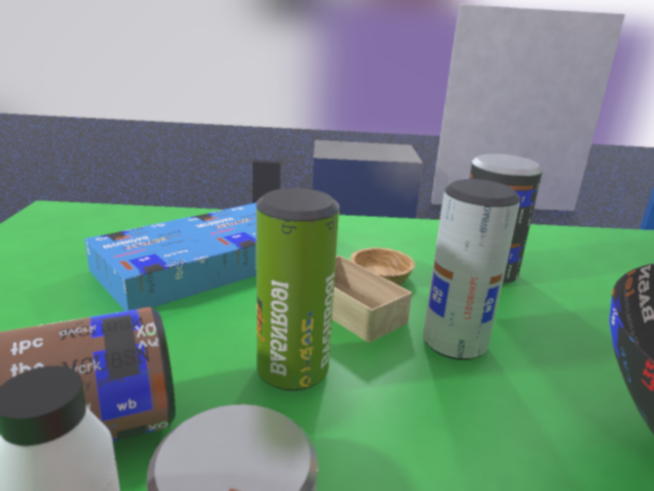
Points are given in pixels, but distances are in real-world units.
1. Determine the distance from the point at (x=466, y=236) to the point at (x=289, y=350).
0.15 meters.
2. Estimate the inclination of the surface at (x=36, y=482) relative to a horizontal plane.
66 degrees.
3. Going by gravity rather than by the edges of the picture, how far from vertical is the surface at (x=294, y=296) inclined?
0 degrees.
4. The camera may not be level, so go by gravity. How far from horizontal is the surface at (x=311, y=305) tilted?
90 degrees.
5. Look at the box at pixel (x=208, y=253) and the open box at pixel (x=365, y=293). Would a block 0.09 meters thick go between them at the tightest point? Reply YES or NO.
NO.
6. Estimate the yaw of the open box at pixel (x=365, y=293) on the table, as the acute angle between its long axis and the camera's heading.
43 degrees.
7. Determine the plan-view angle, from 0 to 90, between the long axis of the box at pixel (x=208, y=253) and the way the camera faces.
48 degrees.
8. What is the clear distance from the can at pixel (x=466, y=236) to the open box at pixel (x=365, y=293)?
0.02 meters.
